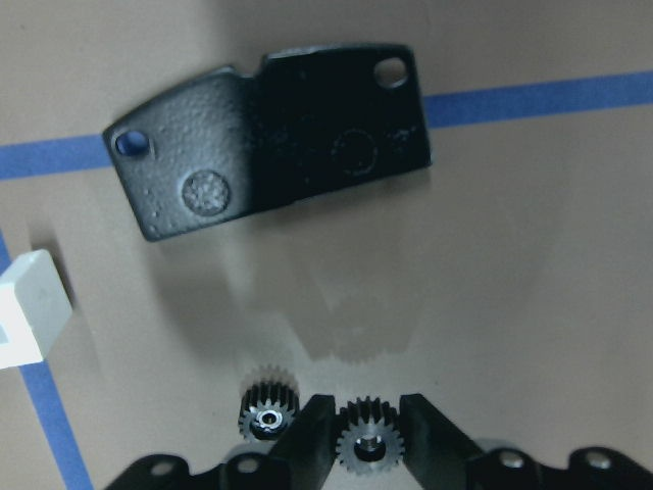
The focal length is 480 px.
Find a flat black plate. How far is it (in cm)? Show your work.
Location: (270, 133)
Endpoints: (117, 174), (419, 91)
Span in the image = sqrt((419 - 117)^2 + (174 - 91)^2) = 313 px
Physical span: about 9.1 cm
Distance from the camera = focal length * physical span / span in the image = 480 * 9.1 / 313 = 14.0 cm
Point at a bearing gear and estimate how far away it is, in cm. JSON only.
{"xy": [367, 446], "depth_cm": 14.5}
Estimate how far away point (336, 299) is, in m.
0.169
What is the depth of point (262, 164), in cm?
14.2
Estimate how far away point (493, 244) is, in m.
0.164
